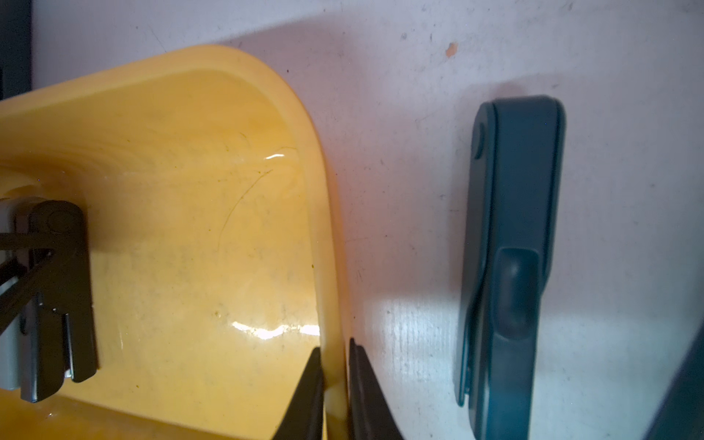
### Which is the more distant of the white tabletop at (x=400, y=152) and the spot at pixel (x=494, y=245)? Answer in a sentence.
Checking the white tabletop at (x=400, y=152) against the spot at pixel (x=494, y=245), the farther from the camera turns out to be the white tabletop at (x=400, y=152).

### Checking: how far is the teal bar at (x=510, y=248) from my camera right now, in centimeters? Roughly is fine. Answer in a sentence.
The camera sees the teal bar at (x=510, y=248) at a depth of 10 cm.

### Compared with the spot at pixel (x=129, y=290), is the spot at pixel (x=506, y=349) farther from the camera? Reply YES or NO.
NO

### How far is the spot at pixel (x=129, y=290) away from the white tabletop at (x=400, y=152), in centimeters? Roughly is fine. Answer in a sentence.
The actual distance between the spot at pixel (x=129, y=290) and the white tabletop at (x=400, y=152) is close to 22 cm.

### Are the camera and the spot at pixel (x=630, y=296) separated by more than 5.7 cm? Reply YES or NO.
YES

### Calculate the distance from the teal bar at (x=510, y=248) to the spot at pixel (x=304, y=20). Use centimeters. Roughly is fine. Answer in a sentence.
The vector from the teal bar at (x=510, y=248) to the spot at pixel (x=304, y=20) has a length of 16 cm.

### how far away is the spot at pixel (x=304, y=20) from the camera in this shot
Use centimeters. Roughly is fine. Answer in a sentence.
The spot at pixel (x=304, y=20) lies at roughly 15 cm from the camera.

